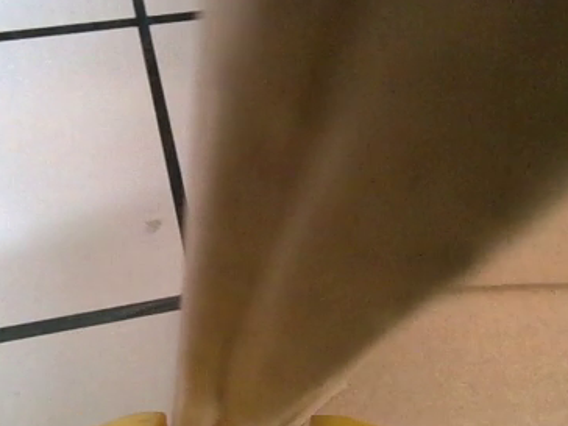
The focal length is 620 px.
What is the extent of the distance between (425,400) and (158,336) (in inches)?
2.80

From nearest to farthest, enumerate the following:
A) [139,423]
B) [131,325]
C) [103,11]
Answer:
[139,423]
[131,325]
[103,11]

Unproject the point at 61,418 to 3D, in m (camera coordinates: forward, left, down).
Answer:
(0.146, 0.054, 0.050)

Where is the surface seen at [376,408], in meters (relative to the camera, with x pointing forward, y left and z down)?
(0.160, -0.023, 0.050)

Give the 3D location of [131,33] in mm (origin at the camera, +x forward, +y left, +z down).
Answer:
(202, 51, -60)

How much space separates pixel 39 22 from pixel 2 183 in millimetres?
61

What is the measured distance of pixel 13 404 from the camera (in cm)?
14.5

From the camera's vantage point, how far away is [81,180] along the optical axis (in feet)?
0.575

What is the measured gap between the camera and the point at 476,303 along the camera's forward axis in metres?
0.178

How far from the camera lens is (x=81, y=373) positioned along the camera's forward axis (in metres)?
0.151

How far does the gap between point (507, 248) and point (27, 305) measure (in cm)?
13.7

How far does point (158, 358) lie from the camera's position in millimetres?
156

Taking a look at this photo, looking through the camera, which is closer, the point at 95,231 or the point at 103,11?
the point at 95,231

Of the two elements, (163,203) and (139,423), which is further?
(163,203)

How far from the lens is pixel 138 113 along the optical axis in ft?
0.619

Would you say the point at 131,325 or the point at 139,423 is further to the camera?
the point at 131,325

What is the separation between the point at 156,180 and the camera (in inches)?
7.05

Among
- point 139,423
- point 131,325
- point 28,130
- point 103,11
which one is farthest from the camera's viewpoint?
point 103,11

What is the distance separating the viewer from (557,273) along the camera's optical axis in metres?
0.186

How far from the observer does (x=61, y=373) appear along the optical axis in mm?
150

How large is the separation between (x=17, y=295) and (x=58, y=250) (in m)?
0.016

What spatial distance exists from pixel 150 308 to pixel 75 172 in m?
0.047

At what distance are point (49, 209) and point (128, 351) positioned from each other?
1.86 inches
